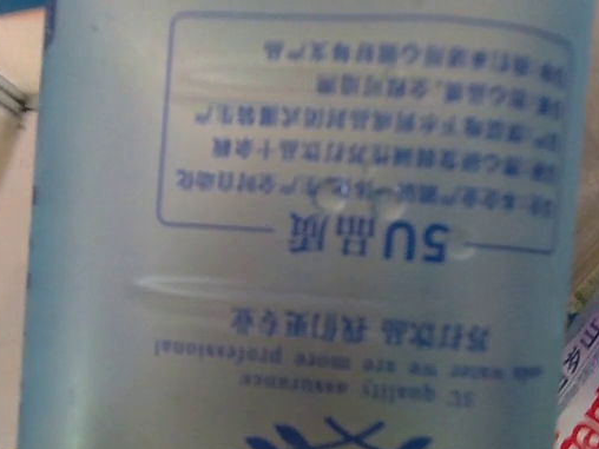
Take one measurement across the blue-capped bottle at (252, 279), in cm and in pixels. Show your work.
True span ≈ 6.6 cm
Edges: (31, 267), (567, 297)
Span in pixels = √((567 − 31)² + (297 − 267)²) = 537 px
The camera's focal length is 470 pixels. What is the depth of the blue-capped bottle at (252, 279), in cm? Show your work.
Distance = focal length × true span ÷ span in pixels = 470 × 6.6 ÷ 537 = 5.8 cm
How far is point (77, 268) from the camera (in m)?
0.057
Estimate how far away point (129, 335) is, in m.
0.056
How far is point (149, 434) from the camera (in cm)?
5.5
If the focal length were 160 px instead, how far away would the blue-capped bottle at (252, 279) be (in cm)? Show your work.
Distance = focal length × true span ÷ span in pixels = 160 × 6.6 ÷ 537 = 2.0 cm
